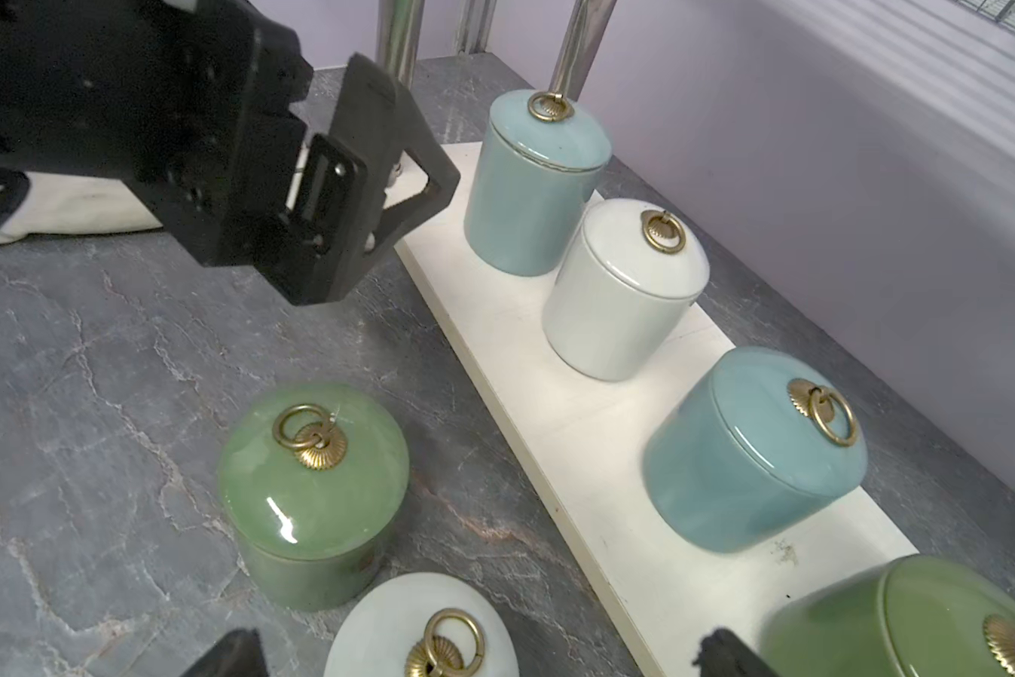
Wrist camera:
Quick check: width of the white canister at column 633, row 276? 70 mm.
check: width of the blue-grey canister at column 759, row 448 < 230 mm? Yes.
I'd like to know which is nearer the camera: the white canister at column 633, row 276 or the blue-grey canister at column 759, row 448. The blue-grey canister.
